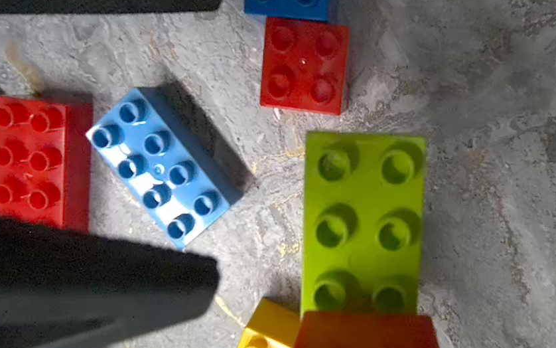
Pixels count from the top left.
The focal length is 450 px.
What is the Euclidean distance between the spot at pixel (x=501, y=273) and the lime brick located at (x=363, y=214)? Reply in plain English.
Answer: It's about 13 centimeters.
Depth estimate for the spot at pixel (x=545, y=258), please. Reply in plain English.
Answer: 20 centimeters or so.
If I'm looking through this camera, how far away is the lime brick located at (x=363, y=214)? Reply in plain English.
Answer: 11 centimeters or so.
Estimate how far from the lens the spot at pixel (x=142, y=31) is. Reply in plain English.
Answer: Looks like 22 centimeters.
I'm wondering how far the spot at pixel (x=89, y=261) is from the spot at pixel (x=545, y=258). Reply in plain English.
Answer: Just about 20 centimeters.
Which of these two is further from the camera: the spot at pixel (x=217, y=246), the spot at pixel (x=555, y=220)? Reply in plain English.
Answer: the spot at pixel (x=217, y=246)
Which is closer to where the photo was taken from, the spot at pixel (x=34, y=33) or the spot at pixel (x=501, y=273)? Reply in plain English.
Answer: Going with the spot at pixel (x=501, y=273).
Checking: how far is the spot at pixel (x=142, y=31) from the spot at pixel (x=217, y=246)? Reply in plain English.
Answer: Somewhere around 10 centimeters.
